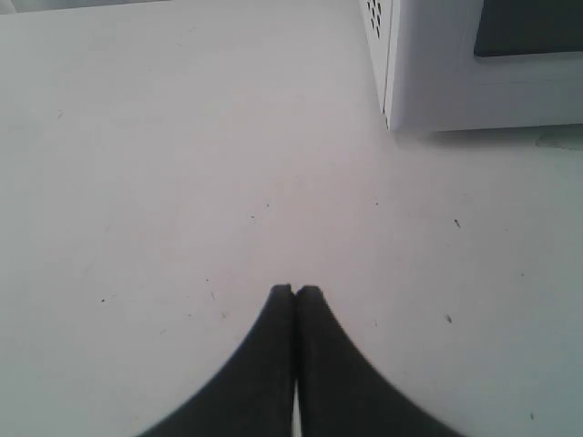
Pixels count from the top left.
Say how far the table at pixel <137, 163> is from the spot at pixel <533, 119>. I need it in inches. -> About 12.7 inches, straight-line.
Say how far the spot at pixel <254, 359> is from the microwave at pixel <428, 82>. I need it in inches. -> About 11.2 inches, straight-line.
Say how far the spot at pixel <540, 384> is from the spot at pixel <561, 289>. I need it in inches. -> About 2.6 inches, straight-line.
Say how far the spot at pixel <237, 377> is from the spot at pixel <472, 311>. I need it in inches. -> About 8.7 inches, straight-line.
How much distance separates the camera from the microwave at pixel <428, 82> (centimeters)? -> 32.1 centimeters or so.
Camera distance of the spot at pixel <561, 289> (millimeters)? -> Looks like 266 millimeters.
